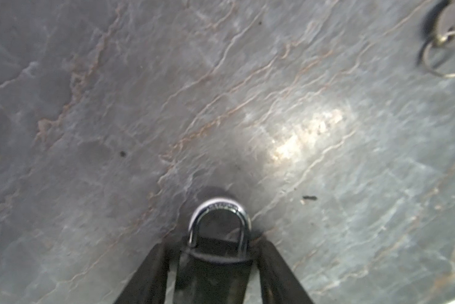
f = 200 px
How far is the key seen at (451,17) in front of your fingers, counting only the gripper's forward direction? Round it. About 2 centimeters along the axis.
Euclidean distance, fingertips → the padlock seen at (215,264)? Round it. I estimate 1 centimeter.
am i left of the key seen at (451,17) Yes
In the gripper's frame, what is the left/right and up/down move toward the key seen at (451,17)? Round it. Go 9 centimeters to the right and 9 centimeters up.
